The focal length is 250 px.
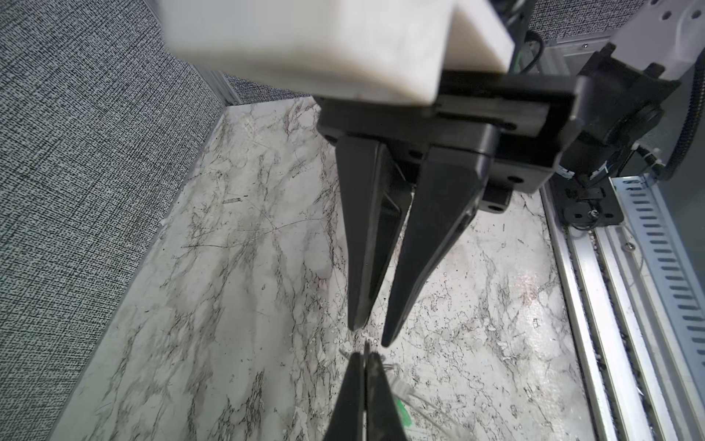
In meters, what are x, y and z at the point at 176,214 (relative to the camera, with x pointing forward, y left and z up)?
(0.522, 0.397, 0.024)

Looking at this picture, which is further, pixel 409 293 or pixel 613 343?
pixel 613 343

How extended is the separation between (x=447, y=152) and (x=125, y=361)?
561mm

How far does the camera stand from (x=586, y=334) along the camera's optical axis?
11.17 inches

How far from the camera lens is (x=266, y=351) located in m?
0.352

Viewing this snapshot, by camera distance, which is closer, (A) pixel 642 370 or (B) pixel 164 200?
(A) pixel 642 370

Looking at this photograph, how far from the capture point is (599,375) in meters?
0.267

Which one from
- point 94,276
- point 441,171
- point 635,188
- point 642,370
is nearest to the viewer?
point 441,171

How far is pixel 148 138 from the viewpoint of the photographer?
0.528 m

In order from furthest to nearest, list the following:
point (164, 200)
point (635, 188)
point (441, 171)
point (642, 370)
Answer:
point (164, 200)
point (635, 188)
point (642, 370)
point (441, 171)

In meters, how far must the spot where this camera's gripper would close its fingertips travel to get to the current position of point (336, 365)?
0.262

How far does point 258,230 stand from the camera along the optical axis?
454 millimetres

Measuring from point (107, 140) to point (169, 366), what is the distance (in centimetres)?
40.8

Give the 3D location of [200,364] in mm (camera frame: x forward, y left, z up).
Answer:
(365, 242, -191)

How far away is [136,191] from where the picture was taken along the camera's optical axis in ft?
1.663

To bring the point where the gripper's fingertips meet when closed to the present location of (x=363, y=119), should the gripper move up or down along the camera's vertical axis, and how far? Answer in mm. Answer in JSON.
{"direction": "up", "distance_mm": 91}

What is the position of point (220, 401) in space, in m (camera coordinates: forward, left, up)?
(0.335, 0.195, -0.223)

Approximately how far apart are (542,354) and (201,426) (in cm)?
43.9

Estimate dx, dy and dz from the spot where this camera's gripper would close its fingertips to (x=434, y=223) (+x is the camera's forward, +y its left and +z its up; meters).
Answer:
(-0.003, -0.027, 0.052)

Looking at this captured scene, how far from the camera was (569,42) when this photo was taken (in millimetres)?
525

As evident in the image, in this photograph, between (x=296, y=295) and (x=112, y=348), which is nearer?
(x=296, y=295)

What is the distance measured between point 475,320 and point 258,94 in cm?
74.1

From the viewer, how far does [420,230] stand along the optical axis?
0.304 ft

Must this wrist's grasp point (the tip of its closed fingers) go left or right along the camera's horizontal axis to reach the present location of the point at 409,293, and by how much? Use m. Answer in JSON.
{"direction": "right", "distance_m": 0.020}

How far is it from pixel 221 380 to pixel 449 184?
0.411 m

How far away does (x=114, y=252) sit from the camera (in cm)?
47.1

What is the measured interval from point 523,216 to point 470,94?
33.9 cm
